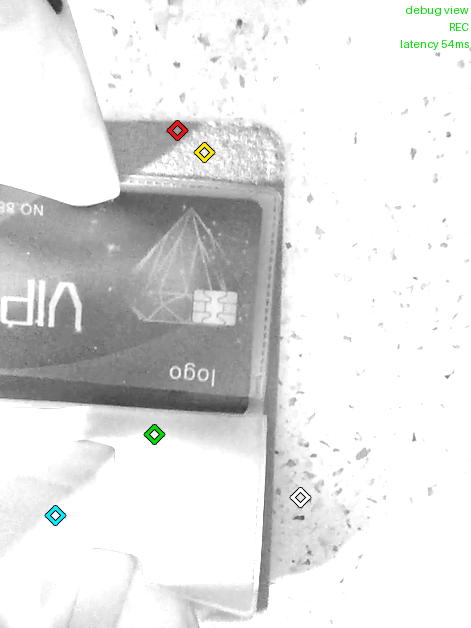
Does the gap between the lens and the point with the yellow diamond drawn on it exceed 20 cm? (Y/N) N
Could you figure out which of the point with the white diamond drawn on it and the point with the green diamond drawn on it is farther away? the point with the white diamond drawn on it
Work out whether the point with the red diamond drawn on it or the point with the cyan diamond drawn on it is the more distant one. the point with the red diamond drawn on it
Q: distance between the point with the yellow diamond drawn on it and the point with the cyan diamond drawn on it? 8 cm
